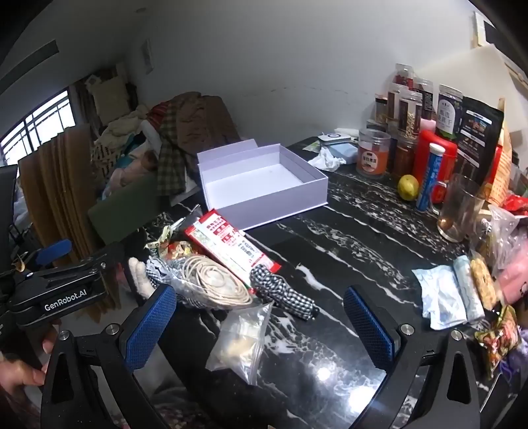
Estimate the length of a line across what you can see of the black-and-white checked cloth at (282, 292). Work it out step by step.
Actual size ≈ 2.9 cm
Opposite edges: (275, 304), (288, 284)
Apparent size = sqrt((288 - 275)^2 + (304 - 284)^2) = 24 px
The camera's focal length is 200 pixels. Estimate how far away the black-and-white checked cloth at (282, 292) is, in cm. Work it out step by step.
Distance = focal length * actual size / apparent size = 200 * 2.9 / 24 = 24.2 cm
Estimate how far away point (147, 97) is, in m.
1.799
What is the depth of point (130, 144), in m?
1.487
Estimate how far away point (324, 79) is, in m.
0.568
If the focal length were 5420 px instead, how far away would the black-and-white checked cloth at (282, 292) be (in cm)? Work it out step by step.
Distance = focal length * actual size / apparent size = 5420 * 2.9 / 24 = 654.9 cm
